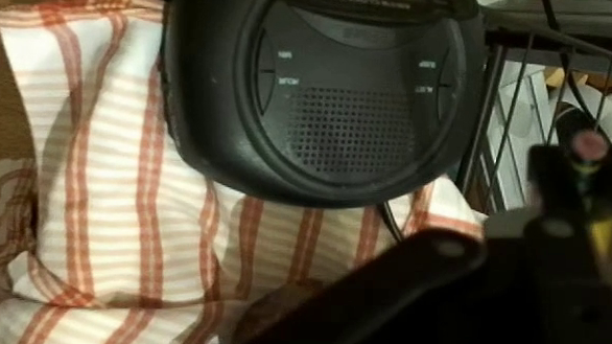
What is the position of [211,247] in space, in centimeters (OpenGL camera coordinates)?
(-4.0, -3.3, -35.4)

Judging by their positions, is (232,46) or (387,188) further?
(387,188)

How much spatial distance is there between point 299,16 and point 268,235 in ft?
0.377

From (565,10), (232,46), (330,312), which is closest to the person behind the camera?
(330,312)

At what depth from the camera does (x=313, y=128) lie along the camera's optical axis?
12.00 inches

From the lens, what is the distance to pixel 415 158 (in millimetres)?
328

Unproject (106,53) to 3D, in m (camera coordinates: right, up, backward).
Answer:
(-0.079, 0.048, -0.324)

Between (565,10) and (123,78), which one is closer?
(123,78)

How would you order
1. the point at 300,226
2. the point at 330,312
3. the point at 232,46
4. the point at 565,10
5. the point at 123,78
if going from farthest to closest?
the point at 565,10
the point at 300,226
the point at 123,78
the point at 232,46
the point at 330,312

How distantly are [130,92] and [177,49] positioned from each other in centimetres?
3.1

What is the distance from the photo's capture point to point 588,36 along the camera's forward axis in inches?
20.06

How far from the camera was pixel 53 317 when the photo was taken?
0.330 m

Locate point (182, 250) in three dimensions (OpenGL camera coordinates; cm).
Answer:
(-5.2, -3.3, -34.9)

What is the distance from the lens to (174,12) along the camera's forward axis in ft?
0.993

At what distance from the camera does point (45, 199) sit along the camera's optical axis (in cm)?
33.5

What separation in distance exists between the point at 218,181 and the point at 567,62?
331mm

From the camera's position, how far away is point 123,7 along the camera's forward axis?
0.316 m

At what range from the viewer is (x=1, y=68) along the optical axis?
0.603 m

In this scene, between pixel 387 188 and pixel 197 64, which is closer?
pixel 197 64

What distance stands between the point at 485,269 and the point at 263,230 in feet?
0.819

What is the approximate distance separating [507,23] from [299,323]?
48.8 centimetres

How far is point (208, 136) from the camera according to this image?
0.300 meters

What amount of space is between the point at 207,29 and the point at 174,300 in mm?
125
